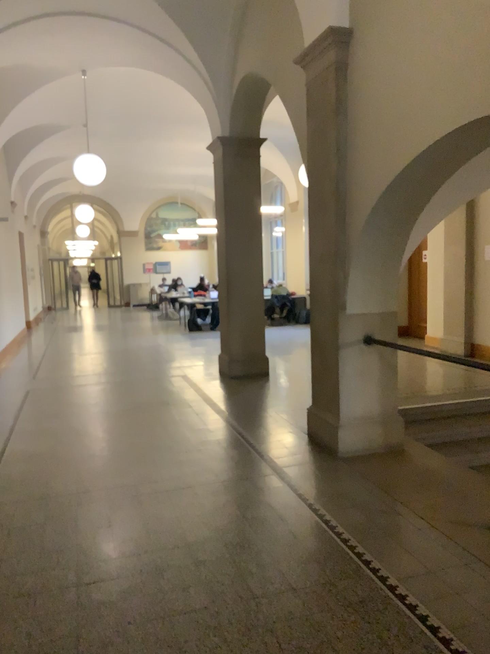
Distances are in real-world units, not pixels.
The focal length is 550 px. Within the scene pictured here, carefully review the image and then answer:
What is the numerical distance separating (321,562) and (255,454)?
1.65 meters

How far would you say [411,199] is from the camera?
3.94m

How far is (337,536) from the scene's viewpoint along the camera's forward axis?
308 centimetres

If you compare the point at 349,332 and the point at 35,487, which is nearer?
the point at 35,487

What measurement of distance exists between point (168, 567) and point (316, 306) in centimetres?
246

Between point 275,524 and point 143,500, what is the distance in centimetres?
92

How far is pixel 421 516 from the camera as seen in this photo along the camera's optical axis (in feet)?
10.8

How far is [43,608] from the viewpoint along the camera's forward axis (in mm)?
2523

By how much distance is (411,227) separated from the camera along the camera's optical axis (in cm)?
422

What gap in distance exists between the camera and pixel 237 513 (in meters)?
3.41

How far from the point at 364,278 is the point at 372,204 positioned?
0.63m

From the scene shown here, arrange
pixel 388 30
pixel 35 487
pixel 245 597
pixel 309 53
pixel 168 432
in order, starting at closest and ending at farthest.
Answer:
pixel 245 597 < pixel 388 30 < pixel 35 487 < pixel 309 53 < pixel 168 432

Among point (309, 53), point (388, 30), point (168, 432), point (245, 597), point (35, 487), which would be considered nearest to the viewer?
point (245, 597)

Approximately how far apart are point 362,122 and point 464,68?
110 cm

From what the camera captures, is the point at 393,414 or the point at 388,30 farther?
the point at 393,414

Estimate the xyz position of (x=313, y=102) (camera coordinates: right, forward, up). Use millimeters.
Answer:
(557, 4352, 1729)

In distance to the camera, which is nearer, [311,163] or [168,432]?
[311,163]

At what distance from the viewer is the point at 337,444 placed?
14.4ft

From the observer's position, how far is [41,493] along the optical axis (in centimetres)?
376

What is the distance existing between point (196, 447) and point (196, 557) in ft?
5.67

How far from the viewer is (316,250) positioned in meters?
4.47

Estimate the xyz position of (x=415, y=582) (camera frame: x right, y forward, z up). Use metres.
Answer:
(0.82, 2.61, -1.25)

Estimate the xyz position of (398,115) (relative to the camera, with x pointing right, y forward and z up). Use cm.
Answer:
(100, 354, 132)
